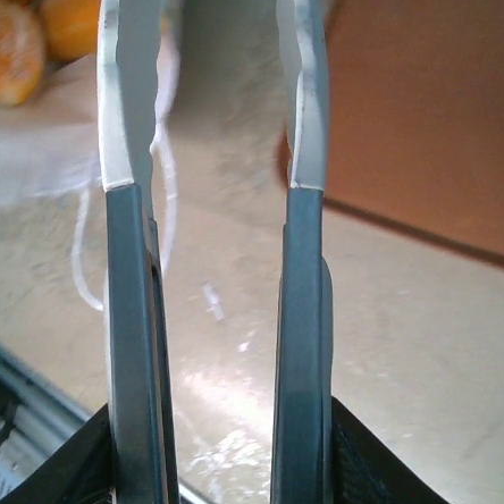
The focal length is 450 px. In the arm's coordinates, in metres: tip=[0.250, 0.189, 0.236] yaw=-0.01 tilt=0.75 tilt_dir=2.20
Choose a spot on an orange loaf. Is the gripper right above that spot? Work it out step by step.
Orange loaf: at (5, 38)
Going straight down, the gripper lands at: (222, 419)
Error right in the image ≈ -0.263 m
Error up in the image ≈ 0.240 m
Image right, in the arm's axes = (cos(yaw), sin(yaw)) = (cos(-0.01), sin(-0.01)) = (1.000, -0.010)
Image up, in the arm's axes = (-sin(yaw), cos(yaw)) = (0.010, 1.000)
Move = error right · image right + error up · image up = -0.263 · (1.000, -0.010) + 0.240 · (0.010, 1.000) = (-0.261, 0.243) m
Target = tip + move = (0.250, 0.189) + (-0.261, 0.243) = (-0.011, 0.432) m
Length of the move = √((-0.261)² + 0.243²) = 0.357 m
Lined up (within 0.02 m)? 0.357 ≥ 0.02, so no
